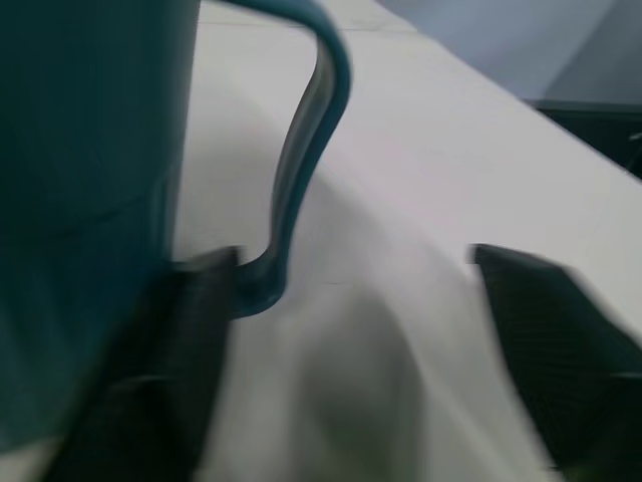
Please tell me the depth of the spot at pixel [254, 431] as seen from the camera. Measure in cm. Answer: 9.2 cm.
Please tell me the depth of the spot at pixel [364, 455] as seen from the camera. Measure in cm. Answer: 9.3 cm.
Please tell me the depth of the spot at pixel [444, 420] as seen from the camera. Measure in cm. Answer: 10.1 cm.
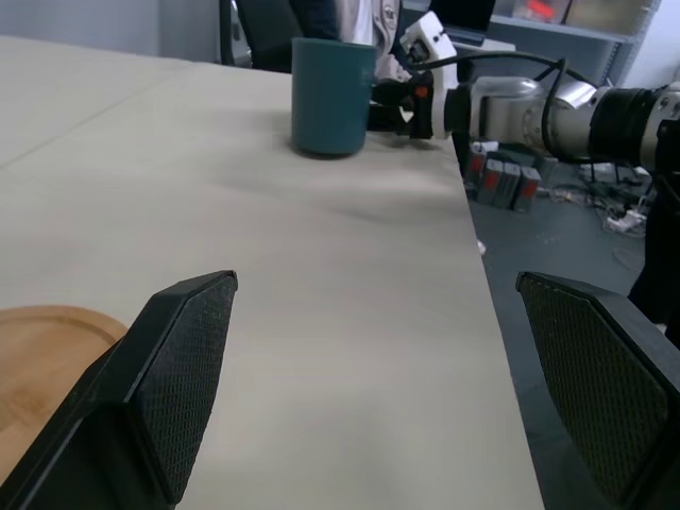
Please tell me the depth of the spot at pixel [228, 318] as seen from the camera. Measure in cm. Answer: 9.6 cm.
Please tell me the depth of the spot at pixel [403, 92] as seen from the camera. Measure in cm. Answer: 45.7 cm.
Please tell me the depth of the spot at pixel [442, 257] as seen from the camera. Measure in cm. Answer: 30.4 cm.
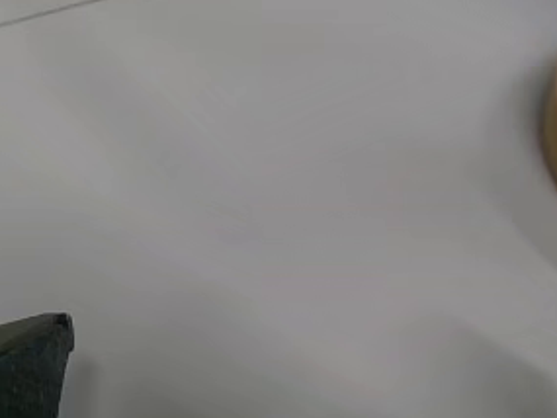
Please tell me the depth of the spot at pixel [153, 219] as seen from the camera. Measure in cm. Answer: 16.1 cm.
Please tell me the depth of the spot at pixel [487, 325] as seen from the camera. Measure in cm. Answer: 14.5 cm.
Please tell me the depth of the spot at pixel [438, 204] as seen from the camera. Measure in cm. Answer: 17.4 cm.
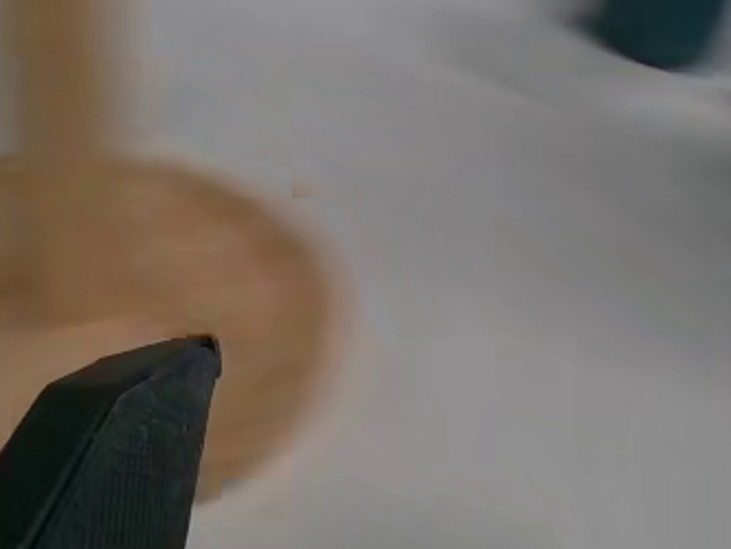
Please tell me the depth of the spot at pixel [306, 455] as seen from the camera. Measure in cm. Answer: 19.7 cm.
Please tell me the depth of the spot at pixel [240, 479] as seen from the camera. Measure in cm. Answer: 18.9 cm.
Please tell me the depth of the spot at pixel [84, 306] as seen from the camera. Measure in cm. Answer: 20.5 cm.
